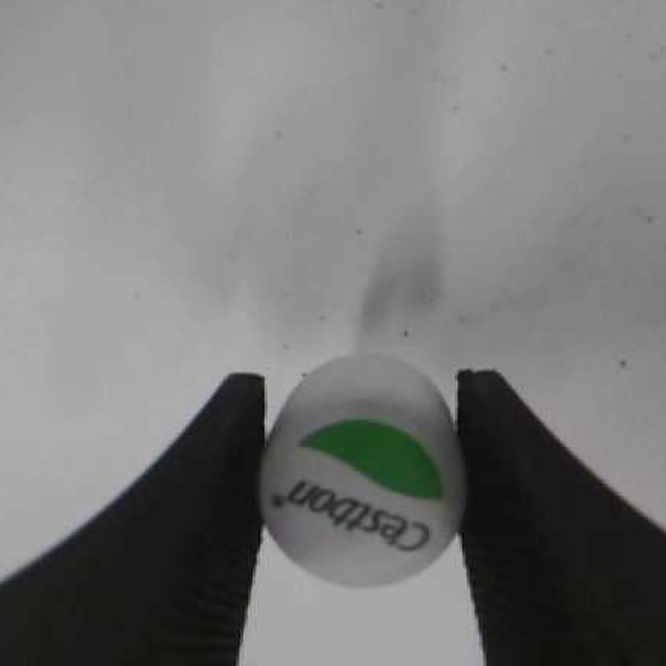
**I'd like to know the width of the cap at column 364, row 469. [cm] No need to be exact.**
~3 centimeters

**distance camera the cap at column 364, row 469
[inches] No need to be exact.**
~4 inches

